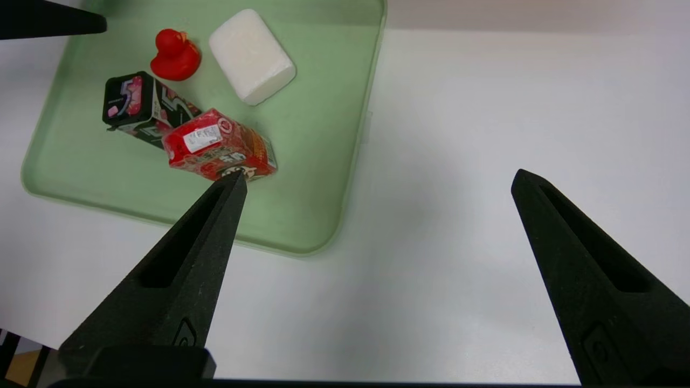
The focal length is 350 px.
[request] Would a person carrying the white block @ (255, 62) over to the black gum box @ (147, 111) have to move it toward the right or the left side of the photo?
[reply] left
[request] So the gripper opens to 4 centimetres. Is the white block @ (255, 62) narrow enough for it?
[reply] no
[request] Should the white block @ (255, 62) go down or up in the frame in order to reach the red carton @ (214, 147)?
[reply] down
